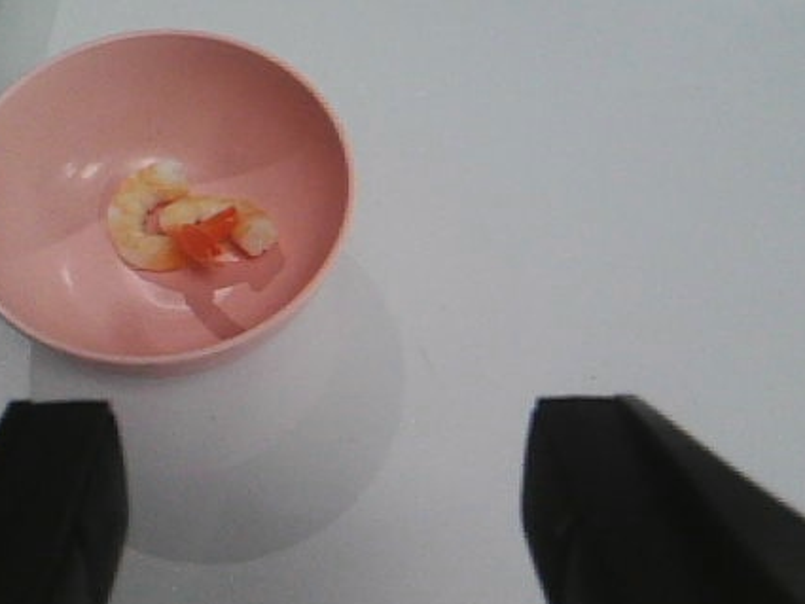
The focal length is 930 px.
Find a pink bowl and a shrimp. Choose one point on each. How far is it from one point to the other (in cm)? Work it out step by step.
Pink bowl: pixel (205, 101), depth ≈ 36.0 cm
Shrimp: pixel (160, 182), depth ≈ 35.8 cm
Gap in the image plane ≈ 3.6 cm
Depth gap = 36.0 - 35.8 = 0.2 cm
Straight-line distance = sqrt(gap in the image plane^2 + depth gap^2) = sqrt(3.6^2 + 0.2^2) = 3.6 cm
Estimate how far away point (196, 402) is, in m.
0.336
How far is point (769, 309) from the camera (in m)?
0.361
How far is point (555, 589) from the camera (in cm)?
10.1
